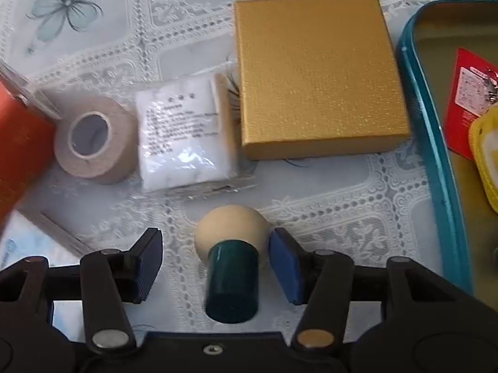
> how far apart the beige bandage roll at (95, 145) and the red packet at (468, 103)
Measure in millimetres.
roughly 240 mm
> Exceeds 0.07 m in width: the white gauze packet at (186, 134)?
no
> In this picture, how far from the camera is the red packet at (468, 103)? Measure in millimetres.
roughly 186 mm
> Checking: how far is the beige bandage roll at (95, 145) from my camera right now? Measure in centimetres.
roughly 19.5 cm
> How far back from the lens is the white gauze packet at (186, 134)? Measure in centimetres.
roughly 18.1 cm
